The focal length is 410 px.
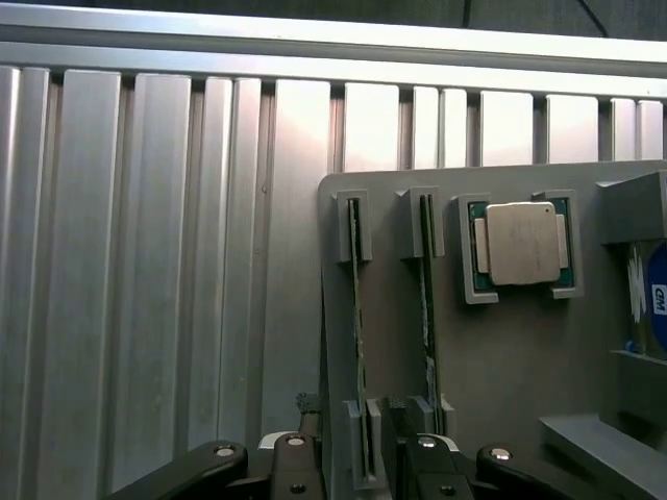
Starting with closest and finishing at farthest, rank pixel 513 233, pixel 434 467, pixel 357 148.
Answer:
pixel 434 467 → pixel 513 233 → pixel 357 148

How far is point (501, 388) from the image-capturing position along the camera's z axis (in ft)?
0.73

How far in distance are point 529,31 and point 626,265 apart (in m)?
1.19

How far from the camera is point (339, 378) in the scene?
0.726 feet

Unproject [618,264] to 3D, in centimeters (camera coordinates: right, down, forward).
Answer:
(16.2, 0.5, 23.0)

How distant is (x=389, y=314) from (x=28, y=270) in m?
0.20

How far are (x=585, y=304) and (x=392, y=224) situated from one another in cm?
11.8

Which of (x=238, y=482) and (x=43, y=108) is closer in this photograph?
(x=238, y=482)

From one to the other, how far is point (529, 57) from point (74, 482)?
0.35 m

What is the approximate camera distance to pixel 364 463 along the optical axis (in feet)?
0.65

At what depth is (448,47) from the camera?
0.24 m

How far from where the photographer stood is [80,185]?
8.91 inches

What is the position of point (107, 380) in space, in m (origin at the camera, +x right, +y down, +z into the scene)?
(-0.123, 0.069, 0.222)

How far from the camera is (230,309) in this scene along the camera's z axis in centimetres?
22.7

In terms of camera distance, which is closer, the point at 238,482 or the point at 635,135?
the point at 238,482

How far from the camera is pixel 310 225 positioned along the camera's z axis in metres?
0.23

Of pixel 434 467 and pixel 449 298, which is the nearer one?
pixel 434 467

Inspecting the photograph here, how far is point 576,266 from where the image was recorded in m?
0.22

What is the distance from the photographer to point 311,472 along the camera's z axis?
0.281 feet

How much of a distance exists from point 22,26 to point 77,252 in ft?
0.43

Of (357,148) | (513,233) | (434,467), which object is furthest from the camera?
(357,148)

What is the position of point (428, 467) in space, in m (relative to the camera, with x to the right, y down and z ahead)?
(0.021, 0.046, 0.088)

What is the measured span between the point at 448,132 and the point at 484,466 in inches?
7.49
